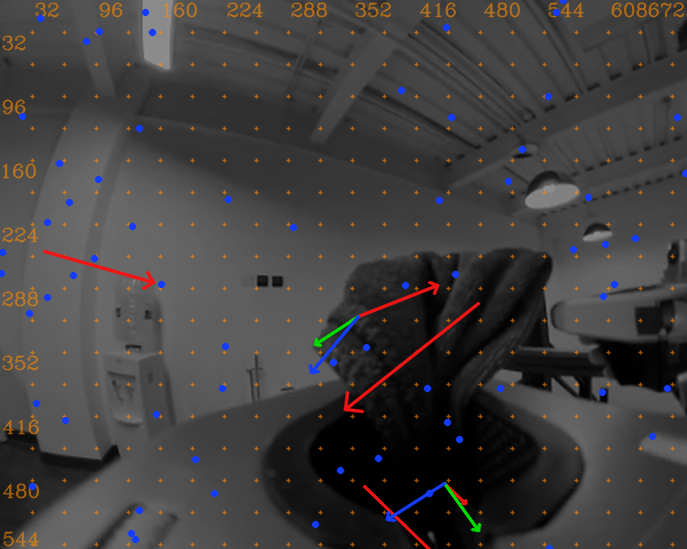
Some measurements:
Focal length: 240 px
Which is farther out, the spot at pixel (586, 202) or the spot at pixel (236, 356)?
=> The spot at pixel (586, 202) is deeper.
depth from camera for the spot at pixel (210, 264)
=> Estimated at 1.66 m.
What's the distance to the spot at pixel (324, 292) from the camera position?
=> Around 1.94 m.
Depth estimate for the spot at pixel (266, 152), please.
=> It's about 1.83 m away.
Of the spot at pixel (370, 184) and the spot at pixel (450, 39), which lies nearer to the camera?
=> Should be the spot at pixel (450, 39).
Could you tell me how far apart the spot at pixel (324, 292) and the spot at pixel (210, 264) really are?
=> Close to 0.84 m.
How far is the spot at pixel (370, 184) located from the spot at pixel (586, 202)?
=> Somewhere around 3.72 m.
